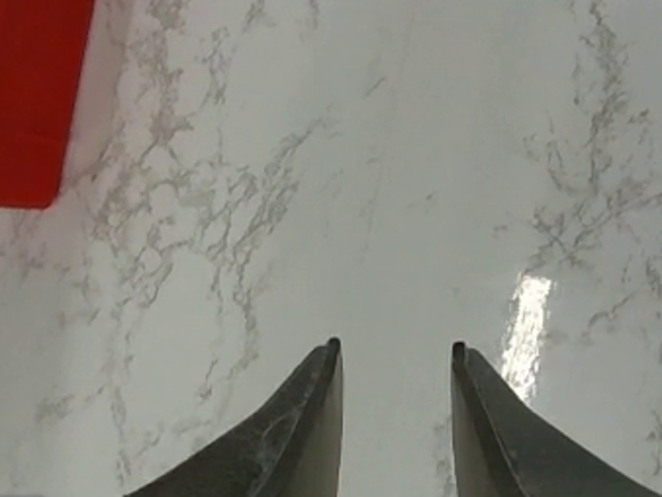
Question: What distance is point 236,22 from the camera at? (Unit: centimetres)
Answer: approx. 42.0 centimetres

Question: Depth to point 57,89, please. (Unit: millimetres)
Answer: approx. 475 millimetres

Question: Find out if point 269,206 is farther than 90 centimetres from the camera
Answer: no

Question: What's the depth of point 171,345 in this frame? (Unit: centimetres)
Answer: approx. 43.3 centimetres

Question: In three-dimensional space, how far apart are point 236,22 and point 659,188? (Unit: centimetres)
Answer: approx. 24.3 centimetres

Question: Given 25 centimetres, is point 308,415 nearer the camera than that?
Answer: yes

